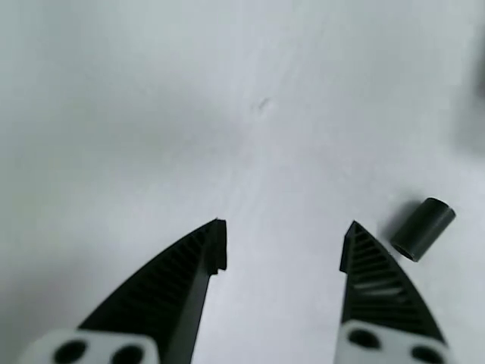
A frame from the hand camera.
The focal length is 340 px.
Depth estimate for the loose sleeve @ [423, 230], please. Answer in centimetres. It's about 18.1 cm away.
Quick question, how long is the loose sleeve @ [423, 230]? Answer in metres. Around 0.035 m, longest side.
